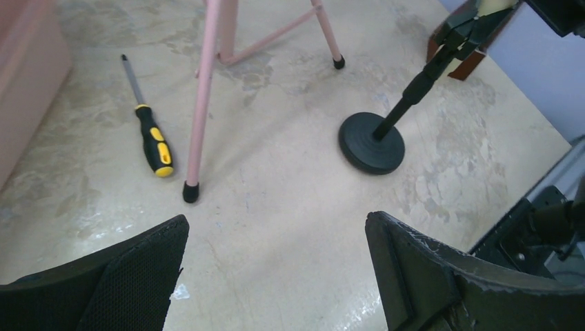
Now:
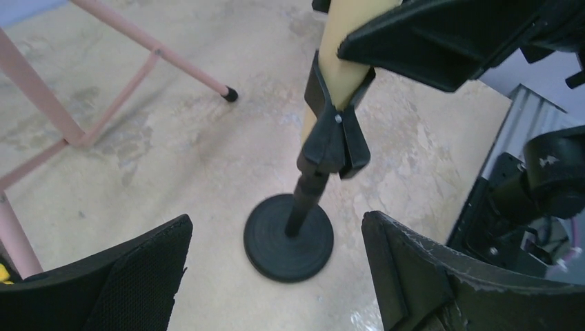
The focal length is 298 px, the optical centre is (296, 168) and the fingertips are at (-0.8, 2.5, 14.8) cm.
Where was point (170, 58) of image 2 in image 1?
[321, 17]
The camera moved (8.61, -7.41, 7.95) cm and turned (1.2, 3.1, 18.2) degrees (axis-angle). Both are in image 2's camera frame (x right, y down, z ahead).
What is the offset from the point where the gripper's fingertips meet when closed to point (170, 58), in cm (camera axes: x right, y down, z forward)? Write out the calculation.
In image 1: (321, 17)
Lens distortion: small
Corrected for the turn = (321, 17) rotated by (-1.2, -3.1, -18.2) degrees = (258, 27)
Disparity in x = 258 - 170 = 88 px
Pixels from centre = 258 - 296 = -38 px
Depth = (focal length * move right - pixels from centre * move ahead) / disparity = (298 * 8.61 - (-38) * 7.95) / 88 = (2565.78 - (-302.1)) / 88 = 2867.88 / 88 = 32.6 cm
Right of the camera ≈ -14.0 cm
Down from the camera ≈ -12.1 cm
Offset = (right, down, depth) - fingertips = (-14.0, -12.1, 32.6) - (-0.8, 2.5, 14.8) = (-13.2, -14.6, 17.8) cm
Between the fingers? no
